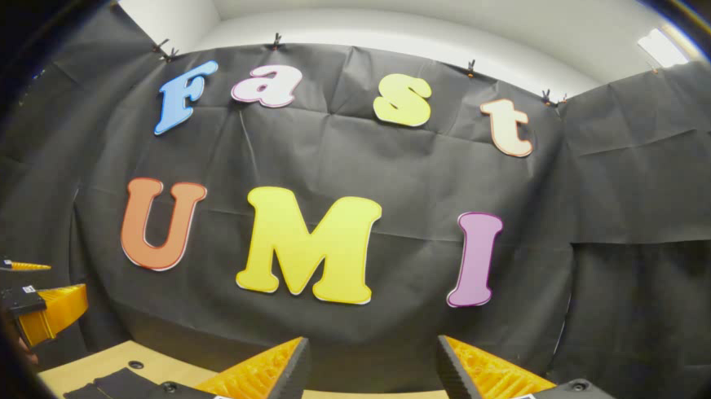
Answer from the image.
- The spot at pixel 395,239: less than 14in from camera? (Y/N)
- N
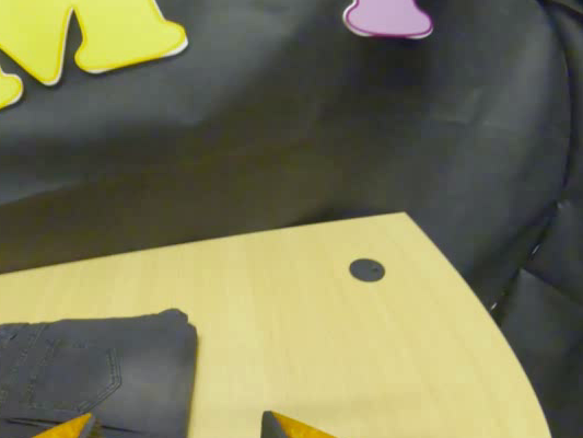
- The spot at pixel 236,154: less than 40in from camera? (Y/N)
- Y
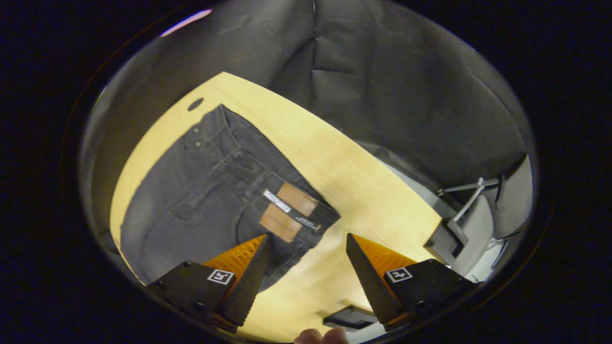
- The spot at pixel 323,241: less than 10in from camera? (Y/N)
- Y
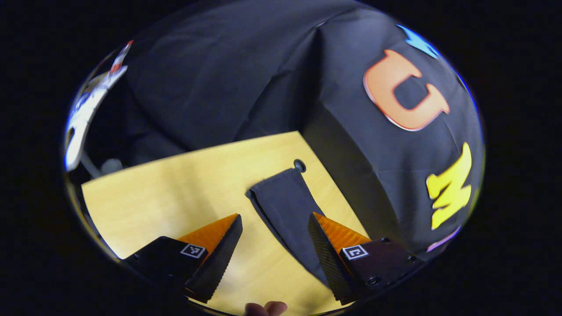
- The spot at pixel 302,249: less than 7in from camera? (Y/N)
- N
